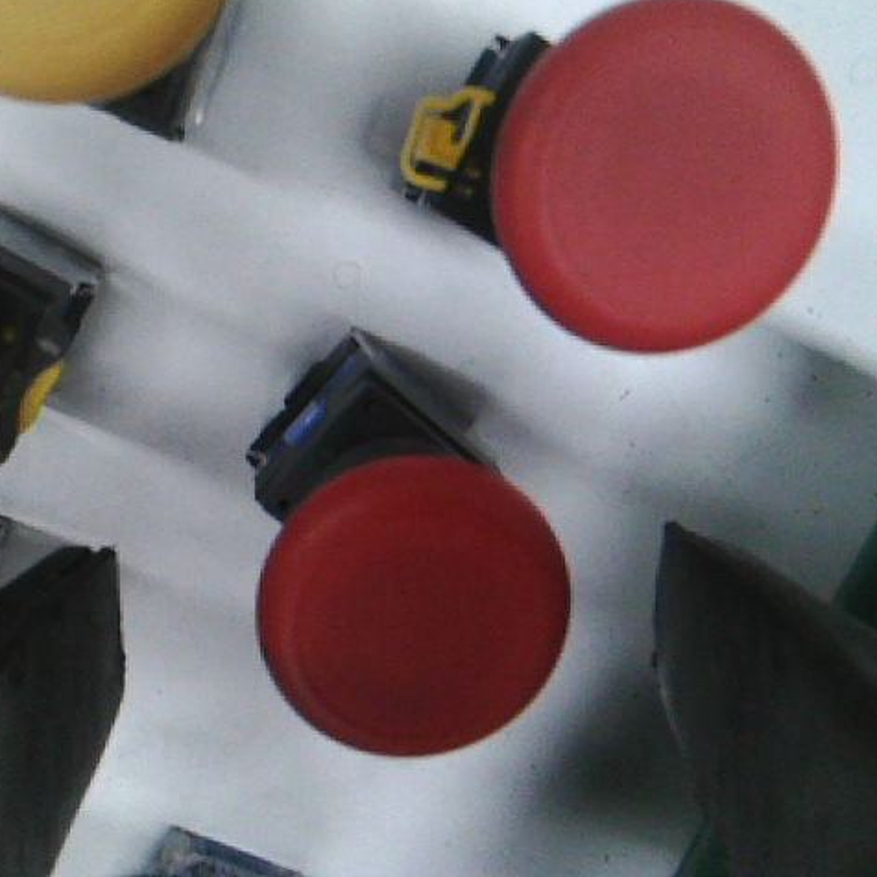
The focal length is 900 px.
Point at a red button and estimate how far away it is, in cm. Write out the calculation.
Location: (416, 589)
Edges: (259, 605), (567, 605)
Apparent size = 567 - 259 = 308 px
Actual size ≈ 3.7 cm
Distance = focal length × actual size / apparent size = 900 × 3.7 / 308 = 10.8 cm
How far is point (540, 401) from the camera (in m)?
0.183
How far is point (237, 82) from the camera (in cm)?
16.3
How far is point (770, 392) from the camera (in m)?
0.187
